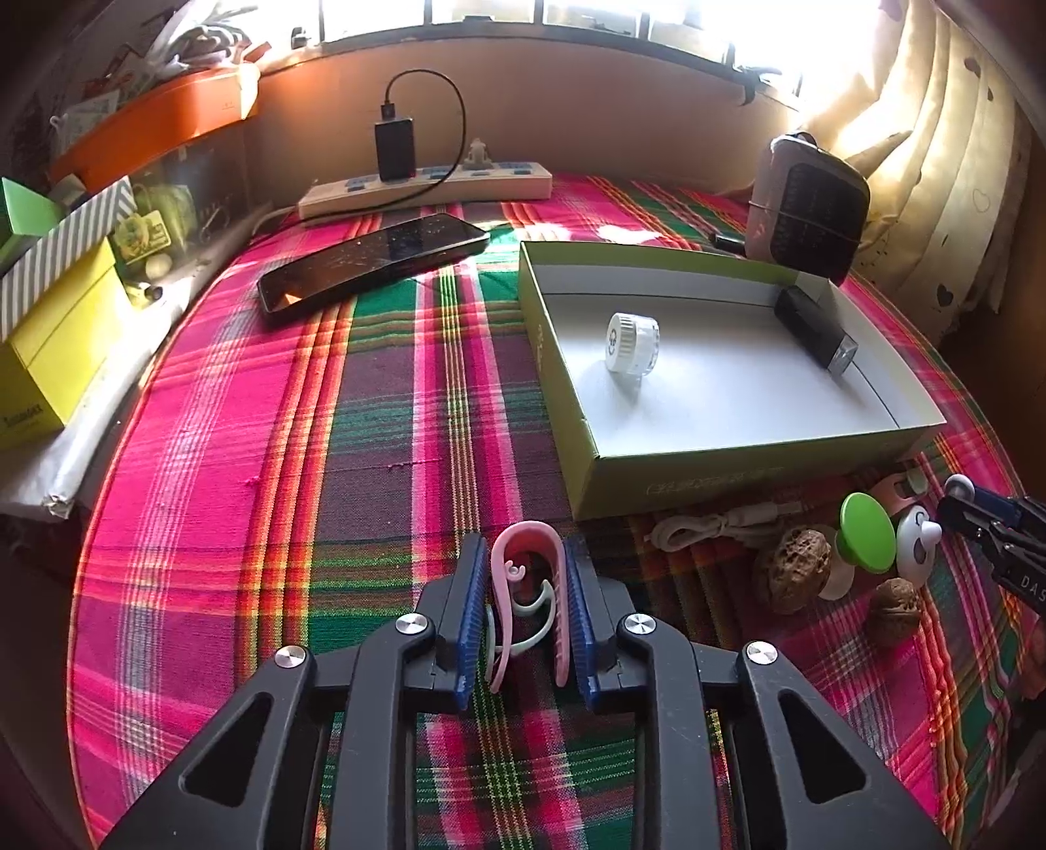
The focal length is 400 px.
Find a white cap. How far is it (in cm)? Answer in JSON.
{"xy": [632, 343], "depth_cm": 16.3}
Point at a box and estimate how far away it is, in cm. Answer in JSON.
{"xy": [752, 458], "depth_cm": 11.7}
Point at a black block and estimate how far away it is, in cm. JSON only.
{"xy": [812, 330], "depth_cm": 20.2}
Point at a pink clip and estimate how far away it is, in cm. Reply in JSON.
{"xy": [562, 611], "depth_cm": 10.0}
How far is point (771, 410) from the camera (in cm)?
17.7
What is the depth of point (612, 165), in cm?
44.9
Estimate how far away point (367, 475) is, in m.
0.15
